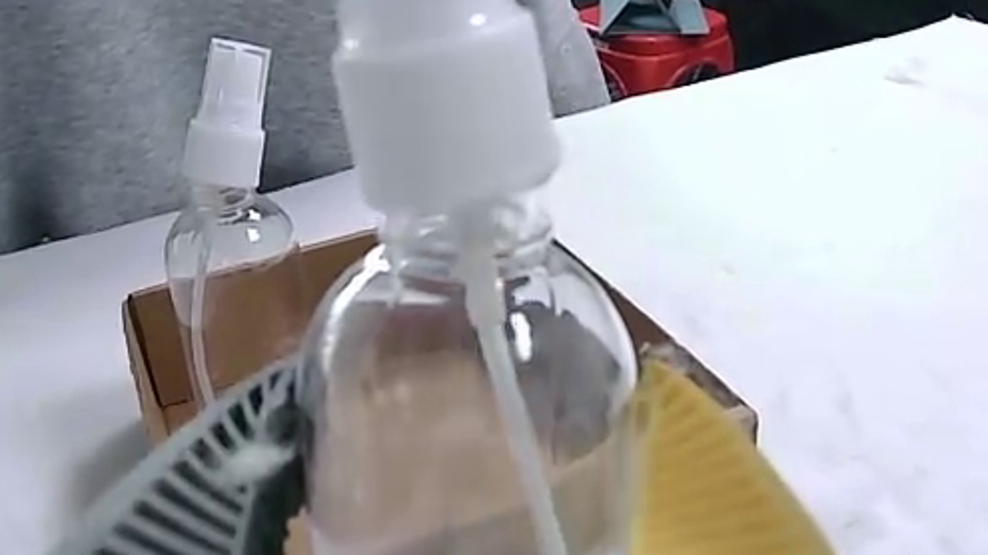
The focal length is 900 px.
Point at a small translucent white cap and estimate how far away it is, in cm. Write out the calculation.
Location: (226, 132)
Edge pixels: (218, 183), (240, 43)
Apparent size = sqrt((240 - 218)^2 + (183 - 43)^2) = 142 px
Actual size ≈ 4.4 cm
Distance = focal length * actual size / apparent size = 900 * 4.4 / 142 = 27.9 cm
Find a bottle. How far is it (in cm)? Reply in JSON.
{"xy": [470, 362], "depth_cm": 10.1}
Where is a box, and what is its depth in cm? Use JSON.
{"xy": [160, 358], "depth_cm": 34.3}
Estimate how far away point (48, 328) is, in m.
0.43
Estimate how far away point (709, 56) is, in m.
2.20
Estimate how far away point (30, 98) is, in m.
0.48
